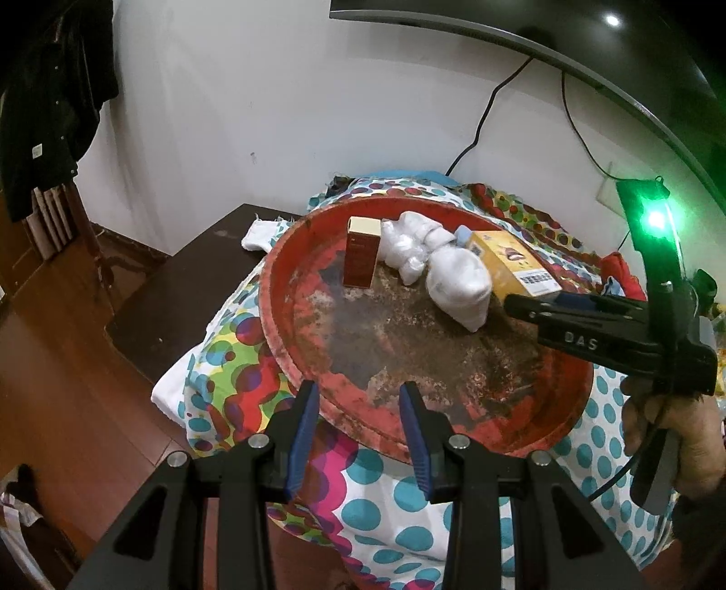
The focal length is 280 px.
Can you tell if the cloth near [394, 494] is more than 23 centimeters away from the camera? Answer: no
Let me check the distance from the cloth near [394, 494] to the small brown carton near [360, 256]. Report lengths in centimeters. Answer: 19.0 centimeters
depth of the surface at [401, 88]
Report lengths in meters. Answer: 0.363 meters
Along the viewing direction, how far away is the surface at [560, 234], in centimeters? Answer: 41.1 centimeters
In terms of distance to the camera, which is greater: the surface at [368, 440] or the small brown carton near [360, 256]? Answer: the small brown carton near [360, 256]
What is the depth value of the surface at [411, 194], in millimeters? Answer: 381 millimeters
